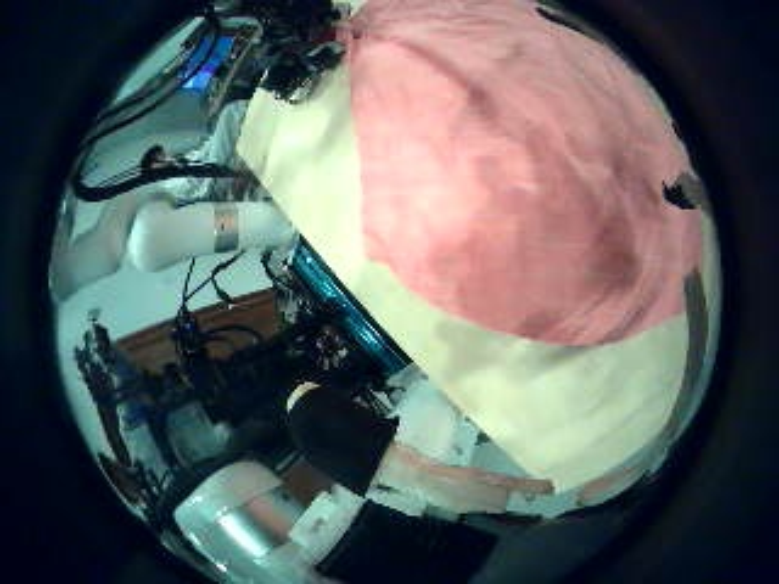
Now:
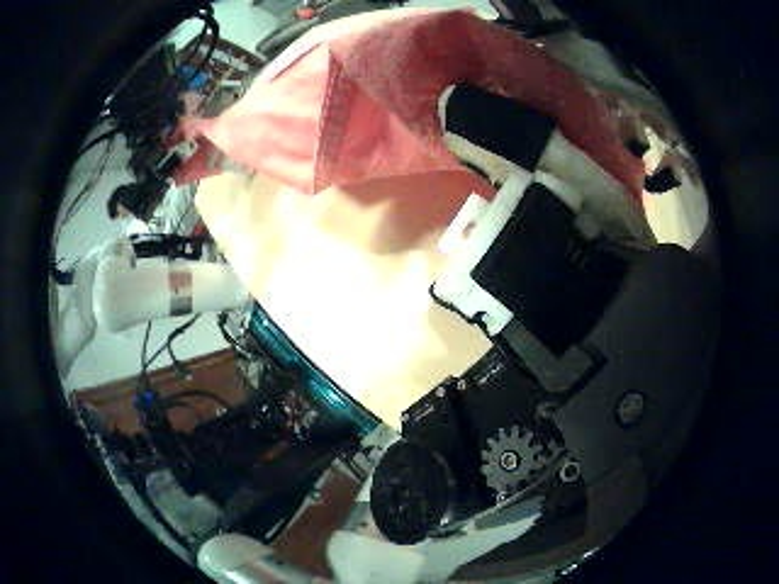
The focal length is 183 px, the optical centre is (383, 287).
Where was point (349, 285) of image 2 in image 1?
[400, 222]
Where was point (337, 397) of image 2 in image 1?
[372, 337]
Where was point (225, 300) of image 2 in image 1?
[271, 237]
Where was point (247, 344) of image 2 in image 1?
[288, 280]
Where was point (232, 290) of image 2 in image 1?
[279, 227]
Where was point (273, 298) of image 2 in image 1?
[321, 233]
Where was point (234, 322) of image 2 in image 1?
[278, 260]
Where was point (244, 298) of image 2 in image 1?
[290, 235]
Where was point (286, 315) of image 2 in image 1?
[332, 249]
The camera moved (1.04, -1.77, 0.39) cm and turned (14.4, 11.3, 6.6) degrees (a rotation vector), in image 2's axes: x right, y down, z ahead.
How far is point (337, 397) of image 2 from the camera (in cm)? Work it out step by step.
Match in image 1: (372, 337)
Lens distortion: too large to triangulate
Depth by eye ≈ 27.0 cm
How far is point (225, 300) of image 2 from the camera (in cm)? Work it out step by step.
Match in image 1: (271, 237)
Lens distortion: too large to triangulate
Depth by eye ≈ 27.8 cm
